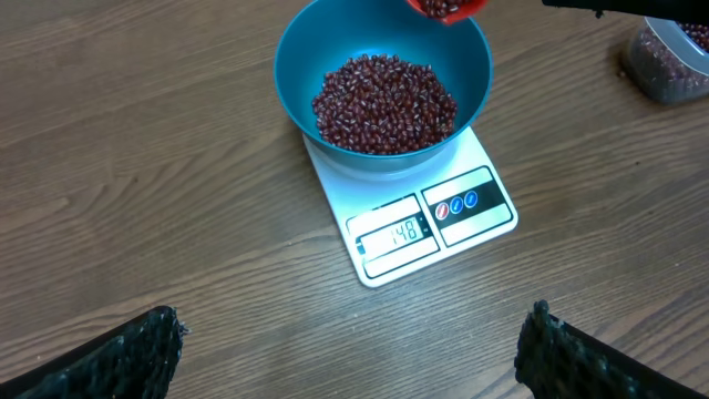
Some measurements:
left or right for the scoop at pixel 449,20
right

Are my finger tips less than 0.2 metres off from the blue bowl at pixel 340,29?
no

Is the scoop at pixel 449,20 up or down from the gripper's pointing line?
up

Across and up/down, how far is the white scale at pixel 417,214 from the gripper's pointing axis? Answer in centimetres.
5.4 centimetres right, 8.0 centimetres down

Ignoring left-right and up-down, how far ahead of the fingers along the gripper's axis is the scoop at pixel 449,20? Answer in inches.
7.0 inches

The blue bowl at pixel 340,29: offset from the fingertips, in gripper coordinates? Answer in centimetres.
1.4 centimetres left, 6.8 centimetres up, 29.2 centimetres forward

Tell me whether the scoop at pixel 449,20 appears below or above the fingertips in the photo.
above

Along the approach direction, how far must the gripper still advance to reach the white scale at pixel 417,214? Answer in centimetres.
21.1 centimetres

